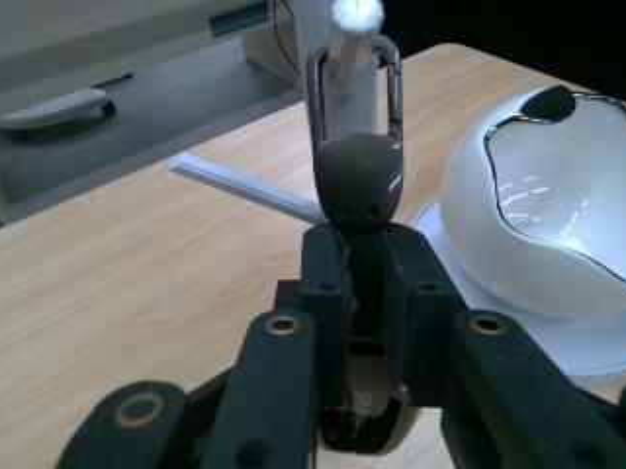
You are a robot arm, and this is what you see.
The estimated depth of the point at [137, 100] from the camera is 177 cm.
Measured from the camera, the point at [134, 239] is 35 cm away.
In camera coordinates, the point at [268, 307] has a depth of 29 cm.
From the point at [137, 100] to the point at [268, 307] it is 174 cm.
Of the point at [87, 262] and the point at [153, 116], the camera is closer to the point at [87, 262].
